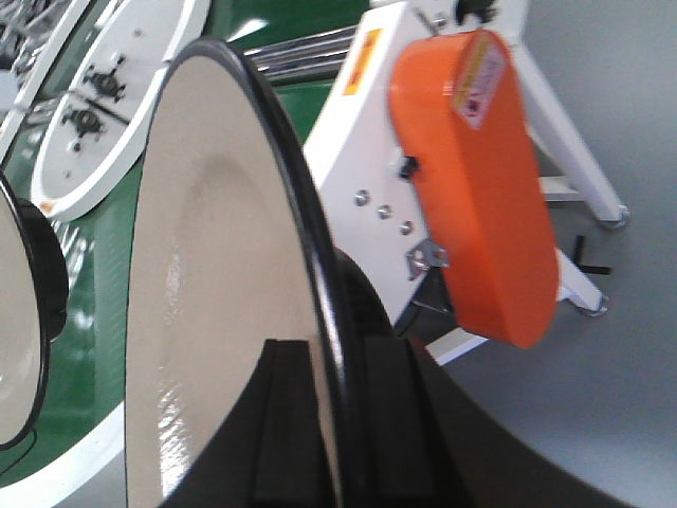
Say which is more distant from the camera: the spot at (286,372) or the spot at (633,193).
spot at (633,193)
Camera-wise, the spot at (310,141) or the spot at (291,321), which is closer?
spot at (291,321)
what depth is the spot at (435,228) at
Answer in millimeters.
628
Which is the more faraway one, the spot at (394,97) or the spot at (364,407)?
spot at (394,97)
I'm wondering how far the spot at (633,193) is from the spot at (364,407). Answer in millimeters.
1278
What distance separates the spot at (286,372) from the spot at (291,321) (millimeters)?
53
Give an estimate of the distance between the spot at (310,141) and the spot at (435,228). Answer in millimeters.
181
